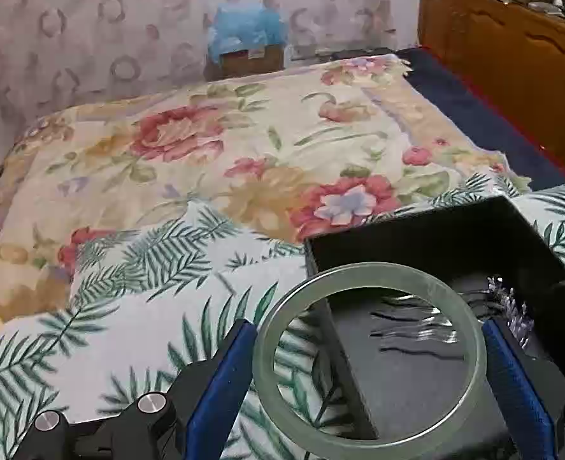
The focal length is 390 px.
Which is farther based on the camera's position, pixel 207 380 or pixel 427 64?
pixel 427 64

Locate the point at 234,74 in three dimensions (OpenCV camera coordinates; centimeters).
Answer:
(-24.0, -68.5, 165.8)

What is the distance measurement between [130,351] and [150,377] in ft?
0.079

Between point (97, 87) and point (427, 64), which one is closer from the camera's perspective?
point (427, 64)

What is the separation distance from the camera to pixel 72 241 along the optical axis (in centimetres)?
72.7

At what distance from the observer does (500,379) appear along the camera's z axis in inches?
3.44

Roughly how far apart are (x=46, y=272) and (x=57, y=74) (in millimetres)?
1473

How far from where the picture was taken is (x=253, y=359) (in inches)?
4.67

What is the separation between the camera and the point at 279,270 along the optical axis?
26.1cm

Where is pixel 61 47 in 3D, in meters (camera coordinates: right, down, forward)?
(-1.142, -0.854, 1.559)

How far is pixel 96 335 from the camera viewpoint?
237 mm

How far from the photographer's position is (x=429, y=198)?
2.295ft

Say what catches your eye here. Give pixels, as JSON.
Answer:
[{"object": "pale green bangle", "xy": [371, 363]}]

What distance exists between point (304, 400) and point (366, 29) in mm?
2068

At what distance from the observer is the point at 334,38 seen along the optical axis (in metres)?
1.877

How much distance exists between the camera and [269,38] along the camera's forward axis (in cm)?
172.9

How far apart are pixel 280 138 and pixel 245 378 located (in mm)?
887

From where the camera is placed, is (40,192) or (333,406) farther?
(40,192)
